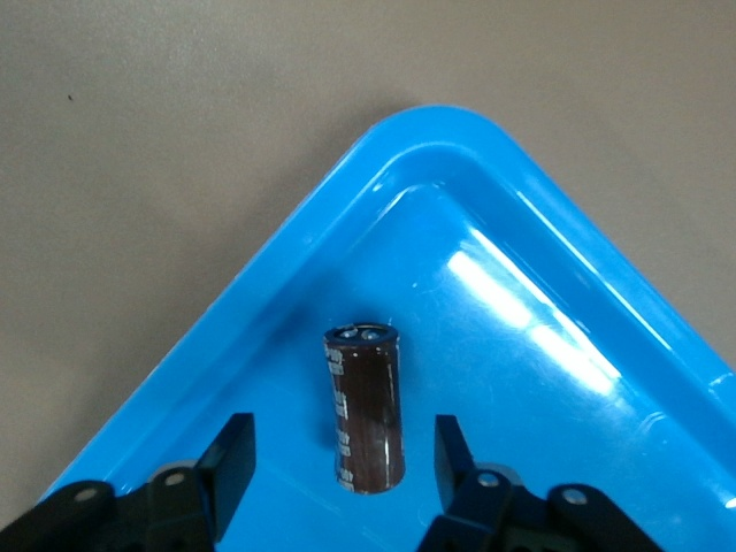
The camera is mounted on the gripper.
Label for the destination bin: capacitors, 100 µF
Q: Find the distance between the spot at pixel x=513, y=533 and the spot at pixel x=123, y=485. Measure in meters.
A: approx. 0.151 m
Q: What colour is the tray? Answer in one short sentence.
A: The tray is blue.
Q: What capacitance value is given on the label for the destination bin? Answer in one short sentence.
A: The label gives a value of 100 µF.
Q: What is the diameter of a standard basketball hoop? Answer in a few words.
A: 18 inches (about 46 cm)
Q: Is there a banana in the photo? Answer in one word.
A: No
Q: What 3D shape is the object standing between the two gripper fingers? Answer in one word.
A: Cylinder
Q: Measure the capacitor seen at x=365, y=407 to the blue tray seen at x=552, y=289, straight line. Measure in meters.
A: approx. 0.092 m
